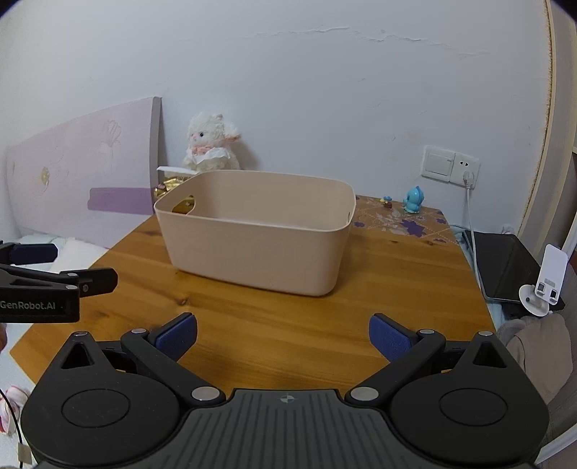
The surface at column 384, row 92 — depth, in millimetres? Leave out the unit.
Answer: 557
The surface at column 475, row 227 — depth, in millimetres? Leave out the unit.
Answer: 671
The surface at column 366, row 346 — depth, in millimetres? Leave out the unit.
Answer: 315
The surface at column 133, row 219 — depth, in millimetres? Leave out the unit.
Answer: 823
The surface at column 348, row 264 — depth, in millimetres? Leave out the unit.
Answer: 458
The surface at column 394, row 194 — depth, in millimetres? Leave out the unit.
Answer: 698
